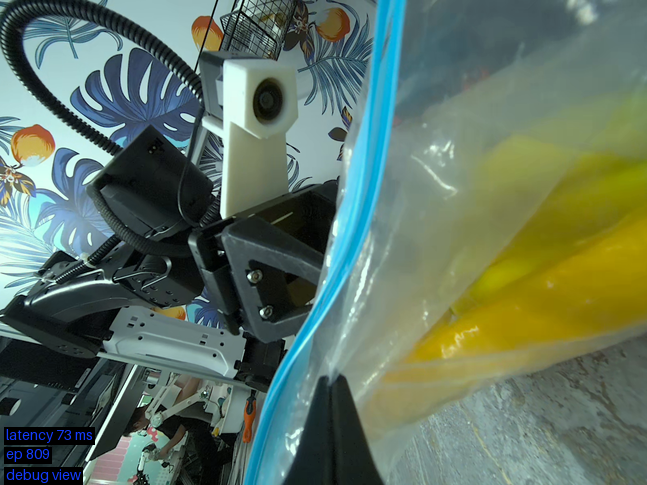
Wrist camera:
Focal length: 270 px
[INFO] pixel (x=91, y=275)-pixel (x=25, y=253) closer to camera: pixel (x=91, y=275)
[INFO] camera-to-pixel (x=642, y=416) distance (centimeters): 13.7
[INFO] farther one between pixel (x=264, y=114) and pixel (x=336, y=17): pixel (x=336, y=17)
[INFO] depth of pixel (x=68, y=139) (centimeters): 61.3
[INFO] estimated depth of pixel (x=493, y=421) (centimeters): 20.5
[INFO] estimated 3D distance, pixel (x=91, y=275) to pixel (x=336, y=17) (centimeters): 72.1
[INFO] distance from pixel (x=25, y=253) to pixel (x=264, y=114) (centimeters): 83.7
